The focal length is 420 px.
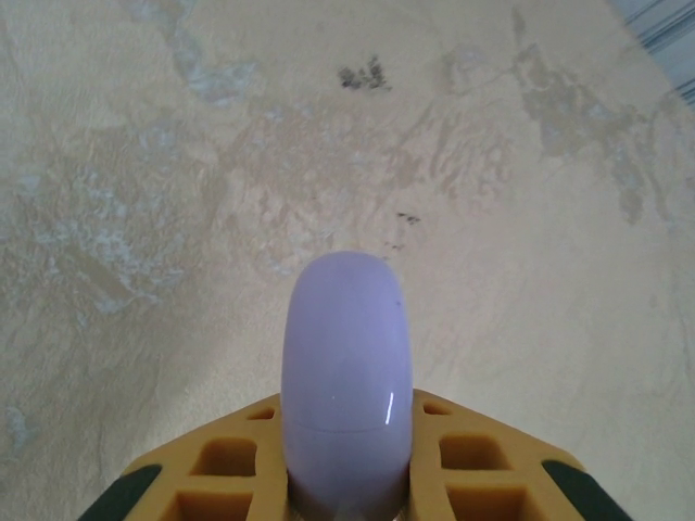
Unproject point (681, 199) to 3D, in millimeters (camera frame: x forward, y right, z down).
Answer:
(347, 281, -49)

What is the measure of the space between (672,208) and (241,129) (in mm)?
347

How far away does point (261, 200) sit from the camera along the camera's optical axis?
0.162 metres

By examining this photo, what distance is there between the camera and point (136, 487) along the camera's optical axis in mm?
56

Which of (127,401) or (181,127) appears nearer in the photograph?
(127,401)

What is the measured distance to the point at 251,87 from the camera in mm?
174

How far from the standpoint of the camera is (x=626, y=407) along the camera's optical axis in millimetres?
236

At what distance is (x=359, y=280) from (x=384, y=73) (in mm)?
180

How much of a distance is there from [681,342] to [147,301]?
0.331 meters

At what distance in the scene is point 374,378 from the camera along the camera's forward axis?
0.058 m

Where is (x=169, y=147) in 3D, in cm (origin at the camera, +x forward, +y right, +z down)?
(15.0, -6.2, -3.9)

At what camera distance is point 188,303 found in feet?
0.456

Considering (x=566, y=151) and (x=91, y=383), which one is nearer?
(x=91, y=383)

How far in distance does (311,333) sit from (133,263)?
0.096m

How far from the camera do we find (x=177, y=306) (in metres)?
0.137

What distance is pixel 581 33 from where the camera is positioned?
1.123 feet

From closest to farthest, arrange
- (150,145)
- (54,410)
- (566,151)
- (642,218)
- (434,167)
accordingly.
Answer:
(54,410)
(150,145)
(434,167)
(566,151)
(642,218)

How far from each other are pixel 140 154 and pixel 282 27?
9.3cm

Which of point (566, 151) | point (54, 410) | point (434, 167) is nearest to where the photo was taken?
point (54, 410)

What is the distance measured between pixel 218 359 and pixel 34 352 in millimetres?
51

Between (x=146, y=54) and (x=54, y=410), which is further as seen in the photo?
(x=146, y=54)

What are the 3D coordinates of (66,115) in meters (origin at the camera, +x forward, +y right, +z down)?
(0.137, -0.090, -0.046)

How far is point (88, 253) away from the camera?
129 millimetres
